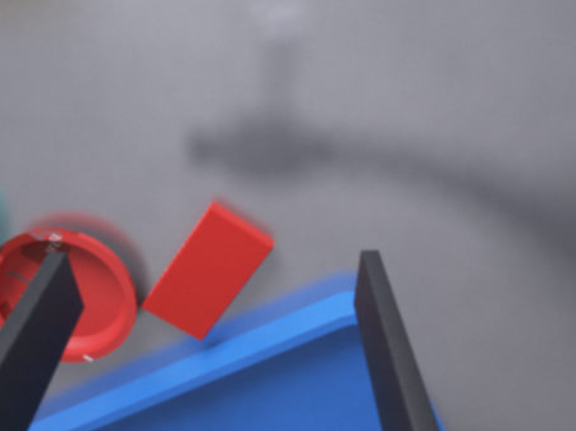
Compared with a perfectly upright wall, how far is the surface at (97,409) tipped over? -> 0 degrees
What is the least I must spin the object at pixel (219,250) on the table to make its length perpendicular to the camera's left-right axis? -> 37 degrees
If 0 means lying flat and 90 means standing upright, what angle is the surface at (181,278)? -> 0 degrees
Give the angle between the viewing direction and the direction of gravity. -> 21 degrees
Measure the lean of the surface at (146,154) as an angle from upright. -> 90 degrees
